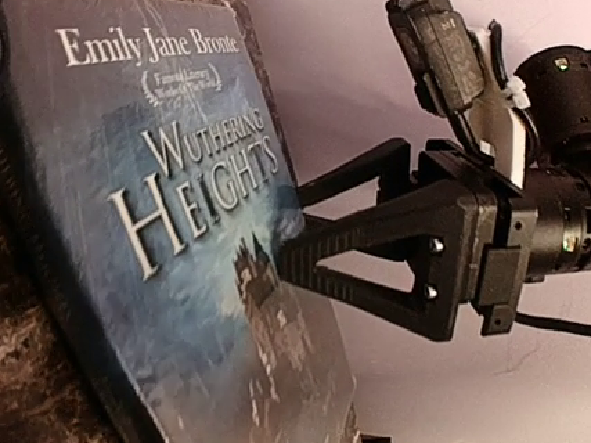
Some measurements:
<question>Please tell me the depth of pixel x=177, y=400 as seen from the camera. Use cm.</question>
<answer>11.8 centimetres</answer>
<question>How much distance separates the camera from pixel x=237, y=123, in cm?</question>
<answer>19.0 centimetres</answer>
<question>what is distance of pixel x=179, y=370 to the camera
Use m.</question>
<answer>0.121 metres</answer>
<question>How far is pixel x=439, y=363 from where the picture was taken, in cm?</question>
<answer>38.1 centimetres</answer>
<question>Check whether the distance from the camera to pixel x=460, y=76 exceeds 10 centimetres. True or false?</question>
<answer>true</answer>
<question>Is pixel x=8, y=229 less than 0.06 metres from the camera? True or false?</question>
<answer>false</answer>
